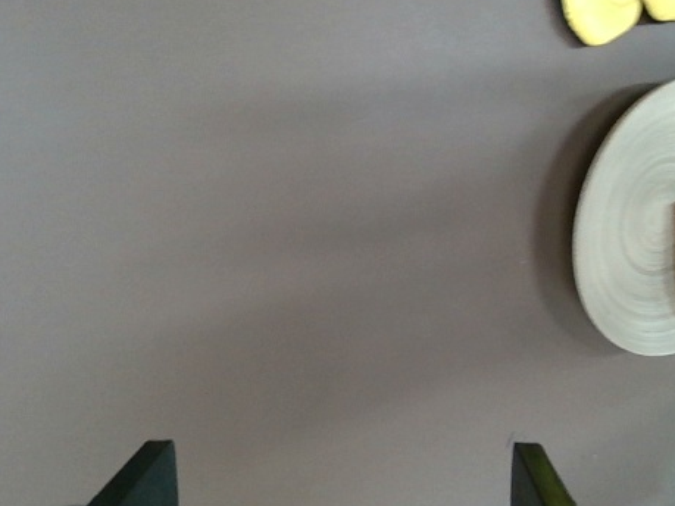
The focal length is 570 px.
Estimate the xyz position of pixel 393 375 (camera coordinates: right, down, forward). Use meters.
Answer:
(0.054, 0.118, 0.543)

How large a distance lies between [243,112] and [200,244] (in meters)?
0.11

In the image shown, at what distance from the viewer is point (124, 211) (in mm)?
431

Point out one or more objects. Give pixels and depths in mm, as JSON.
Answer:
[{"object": "plate", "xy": [641, 224], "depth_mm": 589}]

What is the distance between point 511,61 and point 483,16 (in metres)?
0.05

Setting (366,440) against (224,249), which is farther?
(366,440)

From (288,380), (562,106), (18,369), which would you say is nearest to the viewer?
(18,369)

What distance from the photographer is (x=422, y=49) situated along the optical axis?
19.00 inches

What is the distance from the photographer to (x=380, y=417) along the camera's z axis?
0.55m

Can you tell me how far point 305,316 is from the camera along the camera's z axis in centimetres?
49.9

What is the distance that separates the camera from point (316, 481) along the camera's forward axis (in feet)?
1.77

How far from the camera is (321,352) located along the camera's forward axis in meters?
0.51

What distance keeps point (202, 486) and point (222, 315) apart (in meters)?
0.16

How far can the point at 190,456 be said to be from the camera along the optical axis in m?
0.49

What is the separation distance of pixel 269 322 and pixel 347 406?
0.12m

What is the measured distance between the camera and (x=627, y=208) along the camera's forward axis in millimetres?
575

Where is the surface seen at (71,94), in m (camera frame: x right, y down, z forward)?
(-0.182, -0.108, 0.404)

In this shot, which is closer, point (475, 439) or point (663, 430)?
point (475, 439)
